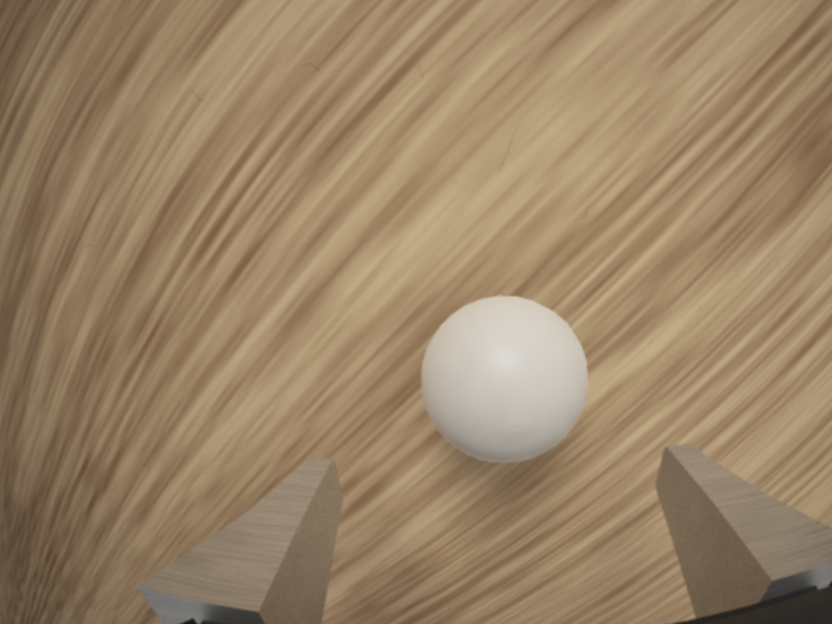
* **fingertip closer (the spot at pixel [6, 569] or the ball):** The ball
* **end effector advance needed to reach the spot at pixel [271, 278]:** 0.028 metres
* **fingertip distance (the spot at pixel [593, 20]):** 0.115 metres
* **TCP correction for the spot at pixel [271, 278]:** 0.061 metres left and 0.042 metres up
